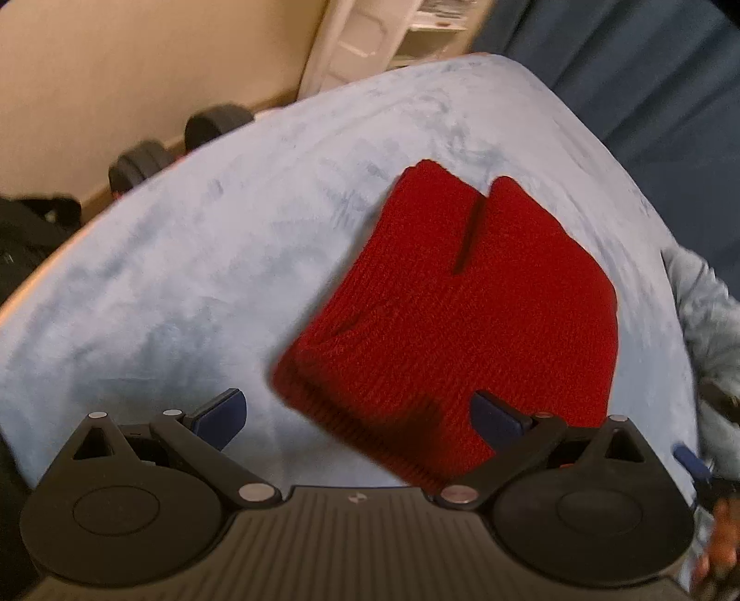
- Can you see whether pixel (403,116) or pixel (565,442) is farther from the camera? Use a full sentence.
- Of the two, pixel (403,116) and pixel (565,442), the farther is pixel (403,116).
- Can you see whether pixel (482,166) or pixel (273,66) is farther from the camera? Use a full sentence.
- Of the two, pixel (482,166) and pixel (273,66), the farther is pixel (273,66).
- Can you see whether pixel (615,246) or pixel (366,461) is farther from the camera? Use a full sentence.
- Of the two, pixel (615,246) and pixel (366,461), the farther is pixel (615,246).
- Is pixel (541,105) out past 200 centimeters from the camera? Yes or no?
- No.
- Please estimate how far pixel (541,105) lies from pixel (482,166). No need to be exact. Use a full sentence.
- A straight line from pixel (541,105) to pixel (482,166) would be 62 centimeters long.
